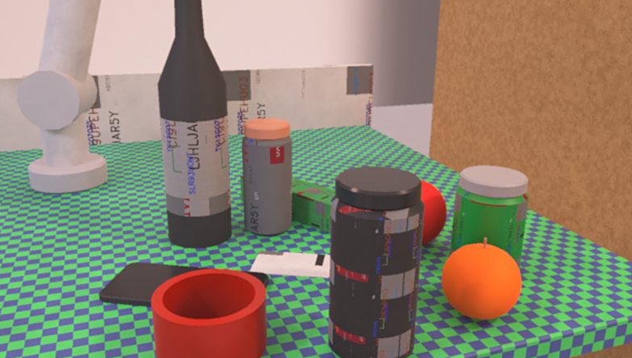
What's the 3D distance the jar at [374, 265] to the bottle at [194, 131]? I need it in mm. Answer in JSON.
Answer: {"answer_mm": 292}
The jar at [374, 265]: more than 950 mm from the lens or not? Answer in JSON.
Answer: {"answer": false}
Depth estimate for the bottle at [194, 131], please. I need it in mm. Answer in JSON.
Answer: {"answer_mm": 637}
Of the point at [78, 52] and the point at [506, 132], which one is farther from the camera? Answer in JSON.
Answer: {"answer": "point at [506, 132]"}
How far is the point at [99, 157] from where the picture was taken? I need it in mm. Answer in JSON.
Answer: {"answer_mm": 907}
Tell me the distance from the viewpoint to the point at [525, 238]. I need it in mm. Answer in JSON.
Answer: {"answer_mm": 717}
Calculate the distance from the point at [78, 52] to the point at [193, 310]. I need it in mm. Answer in JSON.
Answer: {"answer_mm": 470}
